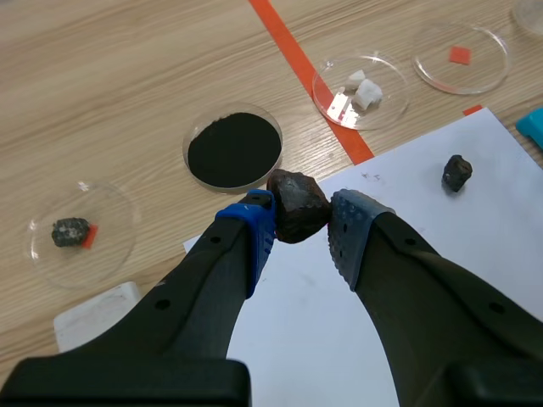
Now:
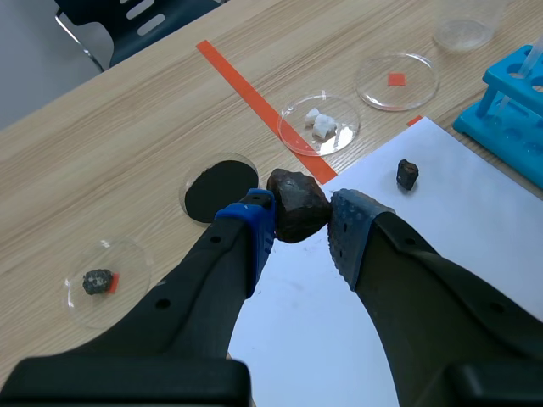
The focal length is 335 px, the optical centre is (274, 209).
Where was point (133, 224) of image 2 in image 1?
[122, 168]
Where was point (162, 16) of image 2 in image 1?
out of view
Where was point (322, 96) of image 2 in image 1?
[373, 58]
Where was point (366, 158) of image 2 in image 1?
[410, 144]
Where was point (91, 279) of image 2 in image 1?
[62, 229]
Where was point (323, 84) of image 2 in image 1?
[373, 42]
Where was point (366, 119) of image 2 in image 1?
[418, 97]
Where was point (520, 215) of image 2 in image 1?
out of view
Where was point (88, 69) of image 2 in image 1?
out of view
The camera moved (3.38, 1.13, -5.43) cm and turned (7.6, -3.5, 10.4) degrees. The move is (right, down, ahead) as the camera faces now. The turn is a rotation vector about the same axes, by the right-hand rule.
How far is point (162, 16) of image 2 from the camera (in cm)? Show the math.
In image 1: out of view, so can't triangulate
Depth by eye ≈ 112.2 cm
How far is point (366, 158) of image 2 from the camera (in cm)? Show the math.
In image 1: (410, 144)
Lens distortion: small
With the camera's turn undone = (410, 144) rotated by (-7.6, 3.5, -10.4) degrees = (421, 163)
Shift in x = 421 − 366 = 55 px
Pixels from centre = 421 − 274 = 147 px
Depth = (focal length × move right − pixels from centre × move ahead) / shift = (335 × 3.38 − 147 × (-5.43)) / 55 = (1132.3 − (-798.21)) / 55 = 1930.51 / 55 = 35.1 cm
